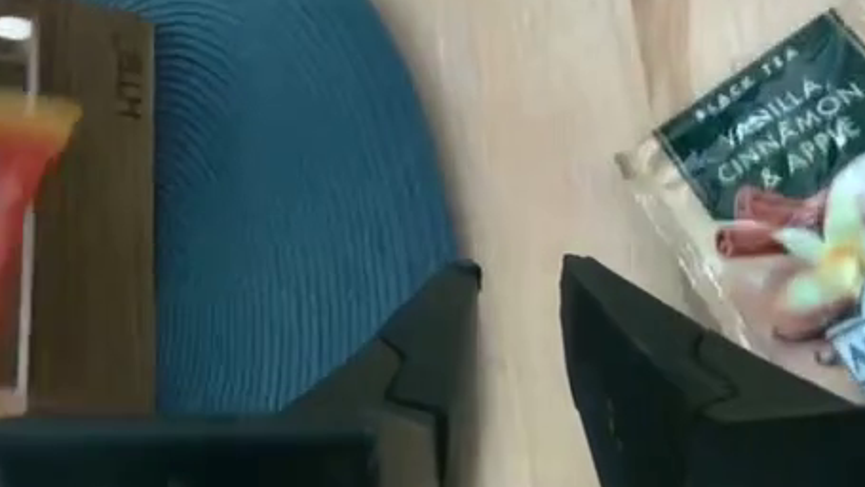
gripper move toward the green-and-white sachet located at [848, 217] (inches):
right 2.7, up 0.2 and forward 0.5
